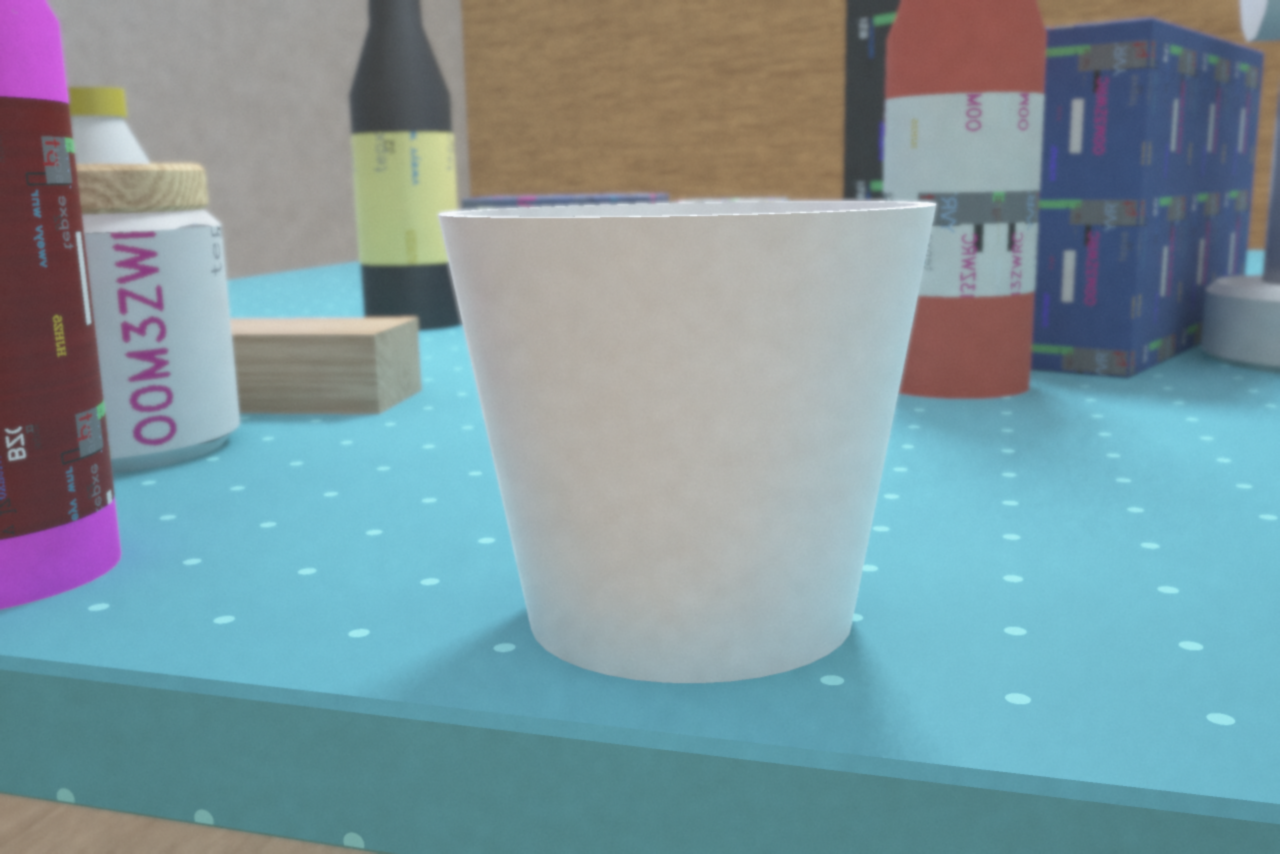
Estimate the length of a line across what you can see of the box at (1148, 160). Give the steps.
Actual span ≈ 14.4 cm
Edges: (1140, 372), (1155, 18)
Apparent span = √((1155 − 1140)² + (372 − 18)²) = 354 px
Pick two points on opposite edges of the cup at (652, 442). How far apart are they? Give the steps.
Actual span ≈ 7.2 cm
Edges: (490, 445), (888, 439)
Apparent span = √((888 − 490)² + (445 − 439)²) = 398 px
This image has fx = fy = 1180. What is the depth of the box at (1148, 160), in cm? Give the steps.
Distance = focal length × actual span ÷ apparent span = 1180 × 14.4 ÷ 354 = 48.0 cm
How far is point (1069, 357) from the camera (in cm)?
50.8
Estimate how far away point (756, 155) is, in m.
3.814
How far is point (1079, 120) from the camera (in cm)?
48.8
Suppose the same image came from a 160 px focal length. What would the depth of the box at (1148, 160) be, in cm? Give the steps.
Distance = focal length × actual span ÷ apparent span = 160 × 14.4 ÷ 354 = 6.5 cm
